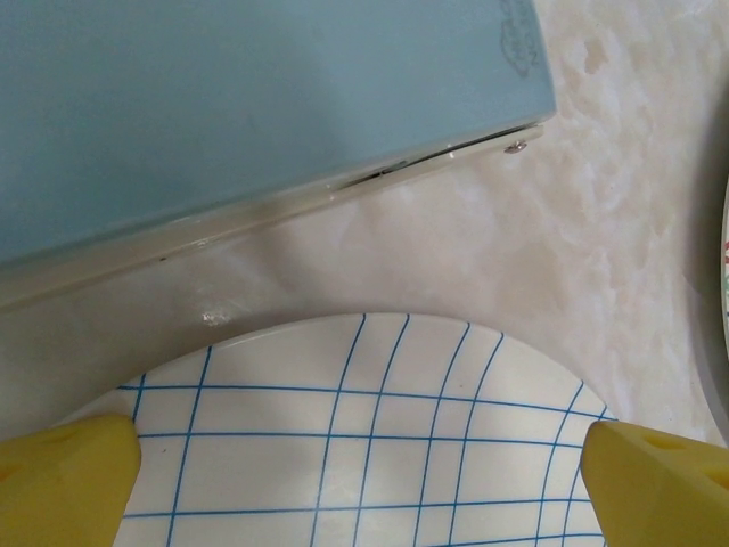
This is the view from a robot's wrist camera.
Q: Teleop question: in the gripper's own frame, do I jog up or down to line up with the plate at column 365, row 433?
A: down
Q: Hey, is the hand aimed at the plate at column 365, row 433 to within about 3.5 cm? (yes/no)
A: yes
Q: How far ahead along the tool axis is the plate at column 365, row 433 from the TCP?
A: 1.0 in
